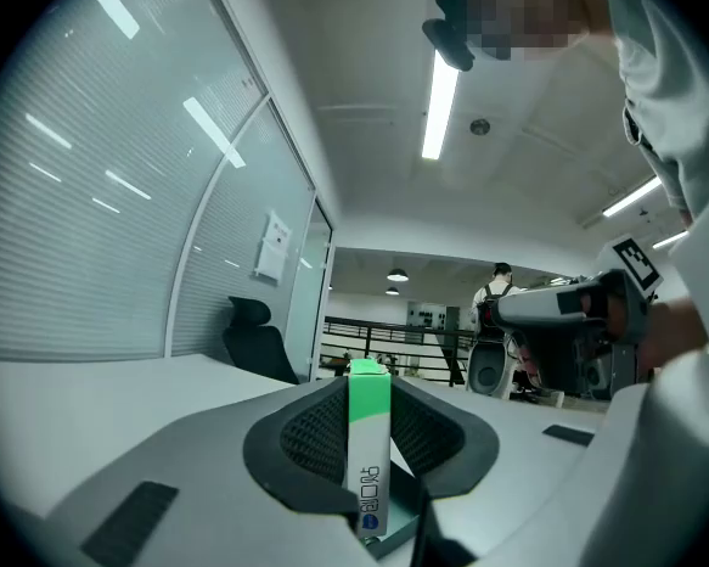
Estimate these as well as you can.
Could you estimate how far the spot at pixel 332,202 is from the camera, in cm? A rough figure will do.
273 cm
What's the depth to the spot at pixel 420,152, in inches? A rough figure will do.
104 in
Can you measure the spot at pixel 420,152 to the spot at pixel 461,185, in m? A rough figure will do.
1.25 m
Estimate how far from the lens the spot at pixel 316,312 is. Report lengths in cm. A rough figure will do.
275 cm
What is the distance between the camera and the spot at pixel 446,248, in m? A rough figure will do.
2.95 m
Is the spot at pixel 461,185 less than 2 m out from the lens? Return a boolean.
False
